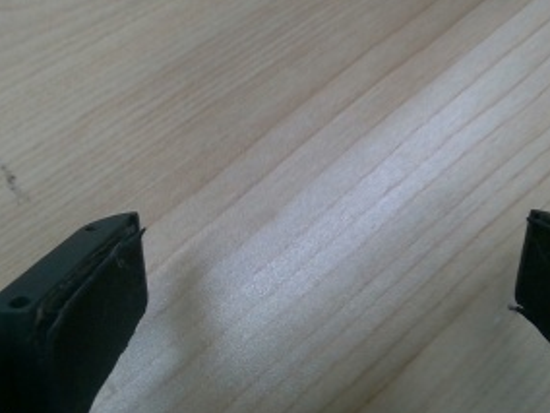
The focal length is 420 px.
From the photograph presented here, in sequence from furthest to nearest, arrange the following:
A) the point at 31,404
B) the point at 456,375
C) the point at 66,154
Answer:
the point at 66,154 → the point at 456,375 → the point at 31,404

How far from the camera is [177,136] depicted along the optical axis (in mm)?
132

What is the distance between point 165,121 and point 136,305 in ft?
0.22

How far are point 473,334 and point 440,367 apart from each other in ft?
0.04

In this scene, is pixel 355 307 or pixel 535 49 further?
pixel 535 49

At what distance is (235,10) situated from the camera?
0.479 feet

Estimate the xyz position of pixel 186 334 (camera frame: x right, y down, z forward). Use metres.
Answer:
(-0.023, 0.034, 0.113)

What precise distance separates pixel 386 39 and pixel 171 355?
11.8 cm

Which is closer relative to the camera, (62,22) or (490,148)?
(490,148)

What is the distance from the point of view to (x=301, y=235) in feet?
0.39

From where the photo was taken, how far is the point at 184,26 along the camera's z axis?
145 millimetres

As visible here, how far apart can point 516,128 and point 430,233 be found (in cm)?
4.4

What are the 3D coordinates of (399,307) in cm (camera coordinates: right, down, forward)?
(3.3, 2.7, 11.1)

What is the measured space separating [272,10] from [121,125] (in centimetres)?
6.4

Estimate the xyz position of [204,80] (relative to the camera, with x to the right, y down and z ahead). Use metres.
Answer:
(-0.023, -0.041, 0.138)

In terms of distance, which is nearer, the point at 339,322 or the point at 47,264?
the point at 47,264

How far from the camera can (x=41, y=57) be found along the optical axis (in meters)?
0.14

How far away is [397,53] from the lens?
0.447ft

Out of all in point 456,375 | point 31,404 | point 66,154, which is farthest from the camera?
point 66,154

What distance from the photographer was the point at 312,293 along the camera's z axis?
11.4 cm

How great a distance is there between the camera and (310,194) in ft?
0.40

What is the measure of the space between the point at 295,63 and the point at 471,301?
0.294 feet

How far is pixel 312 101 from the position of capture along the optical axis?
0.13 meters
